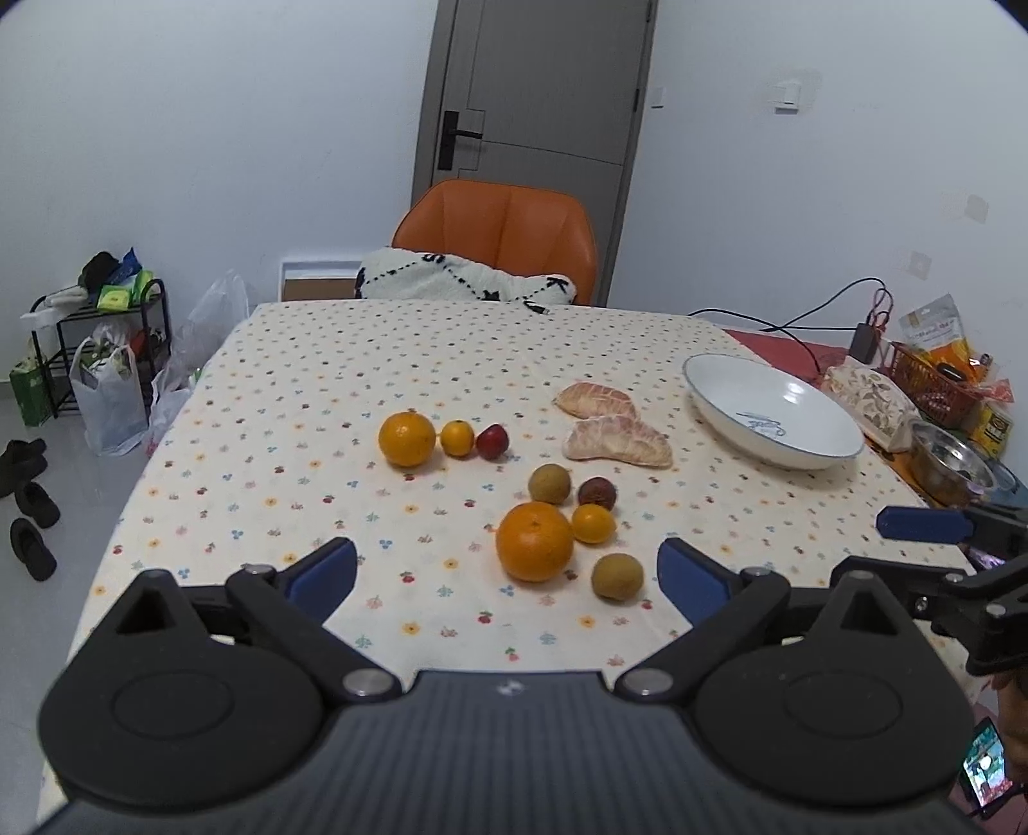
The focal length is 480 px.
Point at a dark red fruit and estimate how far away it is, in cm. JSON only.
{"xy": [596, 493], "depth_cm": 29.5}
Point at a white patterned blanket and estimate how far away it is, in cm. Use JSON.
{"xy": [463, 283], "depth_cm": 98.8}
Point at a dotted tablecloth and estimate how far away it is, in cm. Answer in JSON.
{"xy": [309, 399], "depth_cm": 38.1}
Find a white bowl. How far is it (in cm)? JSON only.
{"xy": [771, 412], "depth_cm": 47.4}
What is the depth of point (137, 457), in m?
1.332
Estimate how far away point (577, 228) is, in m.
1.023
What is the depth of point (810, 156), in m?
0.925
